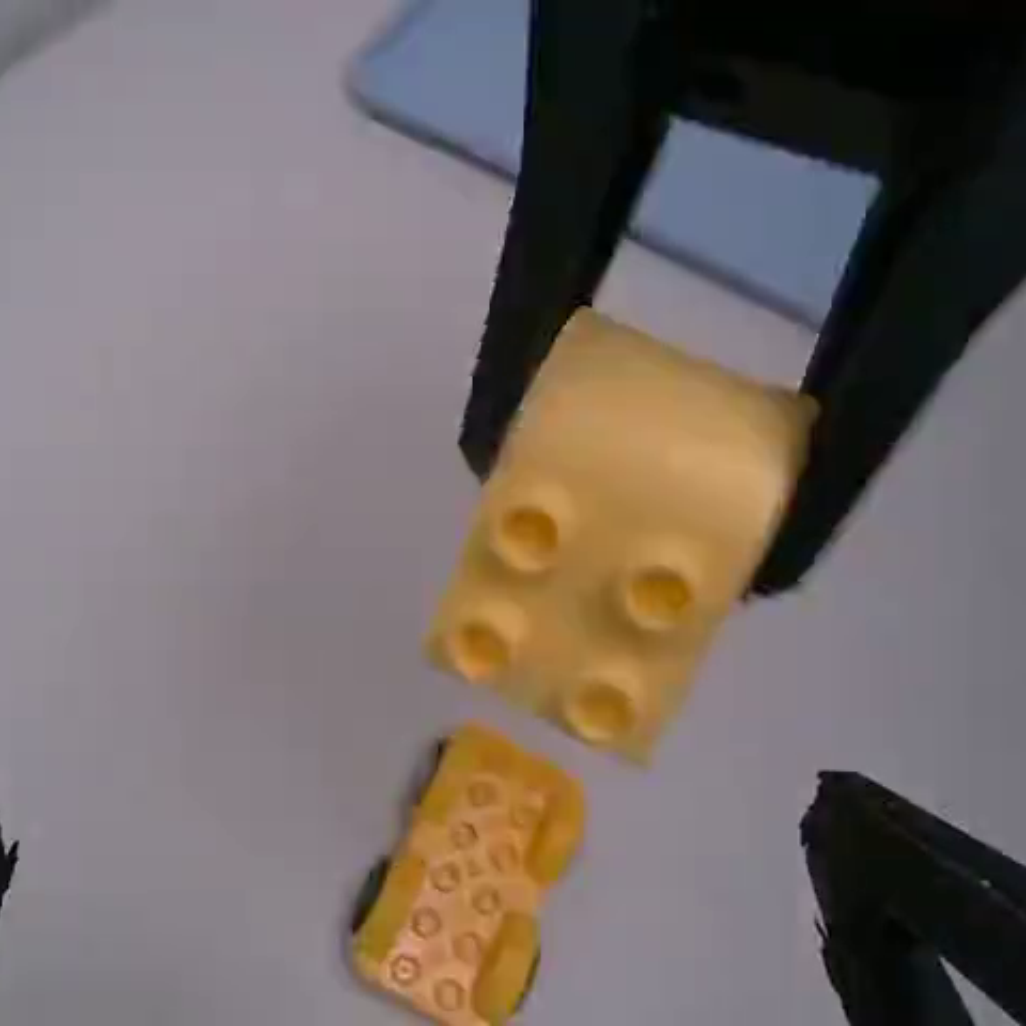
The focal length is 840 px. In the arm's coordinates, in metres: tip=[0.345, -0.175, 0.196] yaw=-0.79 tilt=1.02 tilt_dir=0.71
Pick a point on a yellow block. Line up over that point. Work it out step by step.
Yellow block: at (633, 535)
Spot straight below the gripper: (330, 970)
Gap right in the picture ≈ 0.023 m
Gap up in the picture ≈ 0.026 m
Picture right, in the arm's axes = (cos(yaw), sin(yaw)) = (cos(-0.79), sin(-0.79)) = (0.704, -0.710)
Picture up, in the arm's axes = (-sin(yaw), cos(yaw)) = (0.710, 0.704)
Move = gap right × picture right + gap up × picture up = 0.023 × (0.704, -0.710) + 0.026 × (0.710, 0.704) = (0.035, 0.002) m
Target = tip + move = (0.345, -0.175) + (0.035, 0.002) = (0.380, -0.173) m
Length of the move = √(0.035² + 0.002²) = 0.035 m
Lined up before the move (within 0.02 m)? 0.035 ≥ 0.02, so no
